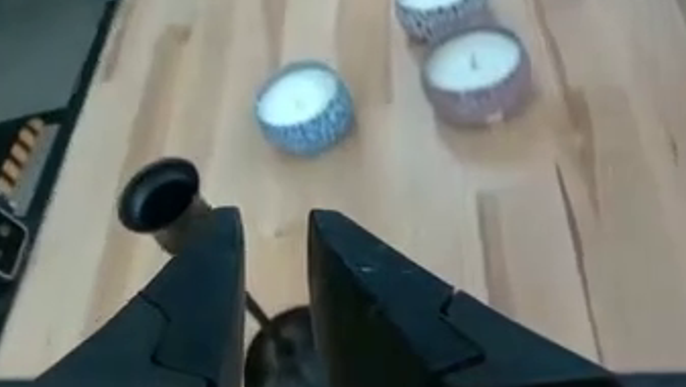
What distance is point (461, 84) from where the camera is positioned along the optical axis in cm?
39.4

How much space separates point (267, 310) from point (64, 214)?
197 mm

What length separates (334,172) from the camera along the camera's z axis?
42.8 centimetres

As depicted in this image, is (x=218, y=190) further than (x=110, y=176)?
No

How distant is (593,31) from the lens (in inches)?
16.99

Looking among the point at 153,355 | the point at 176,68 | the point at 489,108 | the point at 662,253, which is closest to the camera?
the point at 153,355

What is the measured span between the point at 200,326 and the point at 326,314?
3.2 cm

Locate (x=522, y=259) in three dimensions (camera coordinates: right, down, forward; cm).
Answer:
(8.8, 3.2, 36.2)

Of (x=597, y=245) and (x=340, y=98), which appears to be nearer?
(x=597, y=245)

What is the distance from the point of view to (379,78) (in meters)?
0.464

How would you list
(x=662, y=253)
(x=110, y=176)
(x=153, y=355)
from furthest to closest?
(x=110, y=176) > (x=662, y=253) > (x=153, y=355)

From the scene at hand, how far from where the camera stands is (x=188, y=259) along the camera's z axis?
0.277 ft

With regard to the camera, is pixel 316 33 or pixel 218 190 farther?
pixel 316 33

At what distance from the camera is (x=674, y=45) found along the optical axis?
408 millimetres

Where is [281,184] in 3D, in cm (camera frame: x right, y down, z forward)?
(-4.1, -0.6, 43.5)

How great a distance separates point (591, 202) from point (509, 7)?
16.2 centimetres

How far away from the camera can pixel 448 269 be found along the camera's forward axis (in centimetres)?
36.9

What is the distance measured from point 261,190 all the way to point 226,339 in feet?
1.215

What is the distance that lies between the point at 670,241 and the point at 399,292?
11.96 inches

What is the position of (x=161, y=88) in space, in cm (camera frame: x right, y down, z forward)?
(-14.9, -8.6, 52.9)

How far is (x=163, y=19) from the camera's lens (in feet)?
1.928

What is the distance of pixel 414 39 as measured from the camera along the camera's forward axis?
46.7cm

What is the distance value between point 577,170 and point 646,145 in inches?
1.42
